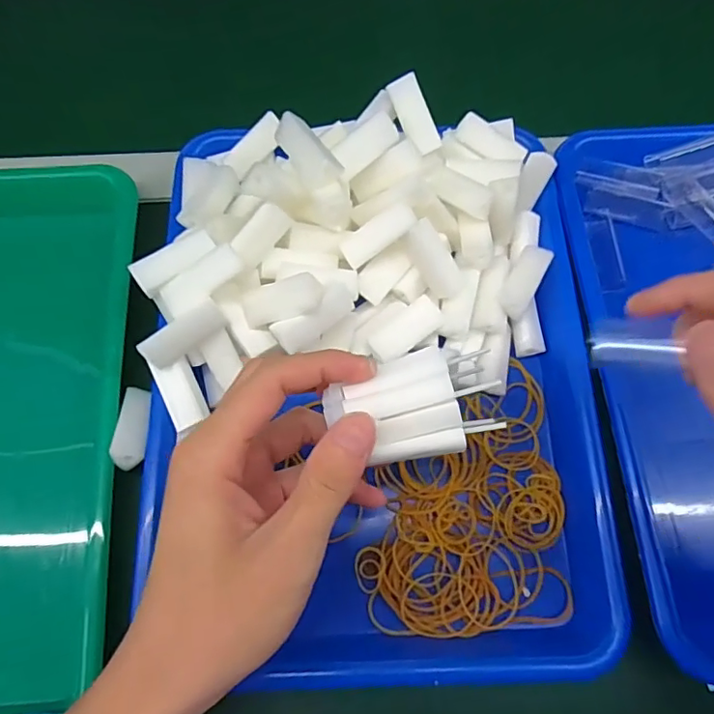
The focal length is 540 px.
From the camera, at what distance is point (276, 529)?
0.655 ft

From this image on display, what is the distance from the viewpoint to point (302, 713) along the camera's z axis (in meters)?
0.286

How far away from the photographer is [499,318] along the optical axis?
32.2cm

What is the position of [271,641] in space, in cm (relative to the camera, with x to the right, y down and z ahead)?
(-3.1, 10.4, 19.8)

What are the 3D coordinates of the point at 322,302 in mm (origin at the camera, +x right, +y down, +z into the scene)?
(-18, -28, 282)

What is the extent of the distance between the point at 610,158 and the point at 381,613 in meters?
0.327

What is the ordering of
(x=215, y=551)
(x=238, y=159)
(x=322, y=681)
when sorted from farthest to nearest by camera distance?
(x=238, y=159), (x=322, y=681), (x=215, y=551)

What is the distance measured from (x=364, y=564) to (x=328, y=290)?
5.87 inches

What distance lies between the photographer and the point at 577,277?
1.093ft

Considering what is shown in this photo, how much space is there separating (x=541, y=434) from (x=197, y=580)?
0.213 metres

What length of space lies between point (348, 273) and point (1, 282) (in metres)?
0.353

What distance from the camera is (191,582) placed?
0.192 metres

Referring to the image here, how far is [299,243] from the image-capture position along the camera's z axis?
1.040ft

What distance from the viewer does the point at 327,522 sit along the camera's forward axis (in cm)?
20.5

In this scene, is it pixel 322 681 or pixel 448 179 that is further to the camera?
pixel 448 179

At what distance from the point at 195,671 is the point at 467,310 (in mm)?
227

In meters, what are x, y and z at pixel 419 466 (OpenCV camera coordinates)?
(0.036, 0.063, 0.313)

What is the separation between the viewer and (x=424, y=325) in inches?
12.49

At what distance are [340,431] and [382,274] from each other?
14.0 centimetres

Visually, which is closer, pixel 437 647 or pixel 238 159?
pixel 437 647

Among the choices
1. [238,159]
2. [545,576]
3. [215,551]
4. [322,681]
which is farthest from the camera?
[238,159]

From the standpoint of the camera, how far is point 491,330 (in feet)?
1.067

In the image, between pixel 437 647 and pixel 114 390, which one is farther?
pixel 114 390
